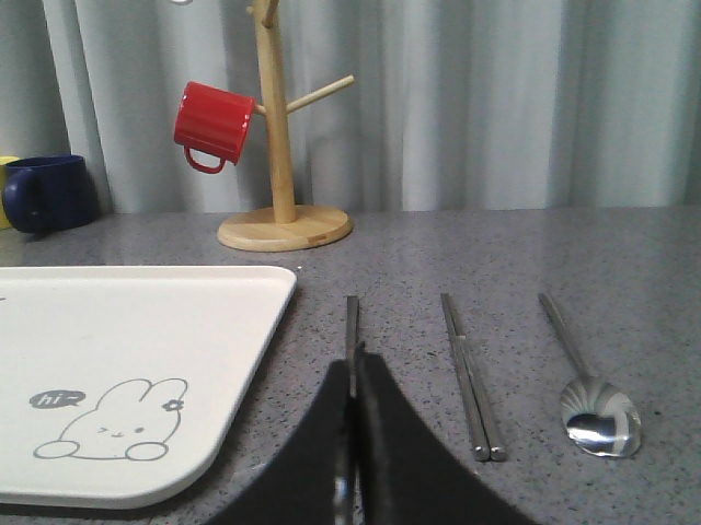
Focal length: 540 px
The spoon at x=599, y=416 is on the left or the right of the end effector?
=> The answer is right.
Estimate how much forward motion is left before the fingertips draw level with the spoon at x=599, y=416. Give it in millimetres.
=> Something like 135 mm.
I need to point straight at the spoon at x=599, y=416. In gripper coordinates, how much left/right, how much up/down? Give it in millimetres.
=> Go 126 mm to the right and 108 mm down.
